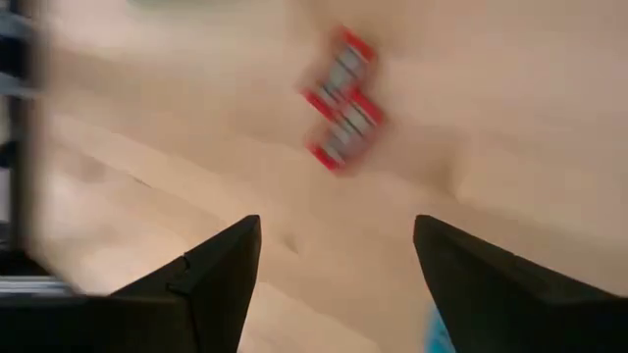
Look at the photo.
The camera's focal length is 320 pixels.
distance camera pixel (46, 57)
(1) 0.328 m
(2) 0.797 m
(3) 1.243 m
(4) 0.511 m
(4)
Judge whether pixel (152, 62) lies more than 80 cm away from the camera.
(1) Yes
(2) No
(2)
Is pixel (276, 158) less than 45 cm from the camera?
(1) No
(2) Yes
(2)
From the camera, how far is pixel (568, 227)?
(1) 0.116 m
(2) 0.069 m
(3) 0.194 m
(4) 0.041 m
(3)
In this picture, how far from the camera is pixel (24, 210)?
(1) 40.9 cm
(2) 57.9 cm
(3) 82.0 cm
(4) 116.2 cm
(2)
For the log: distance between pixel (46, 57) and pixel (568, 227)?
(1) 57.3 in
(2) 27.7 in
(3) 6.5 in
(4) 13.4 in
(2)
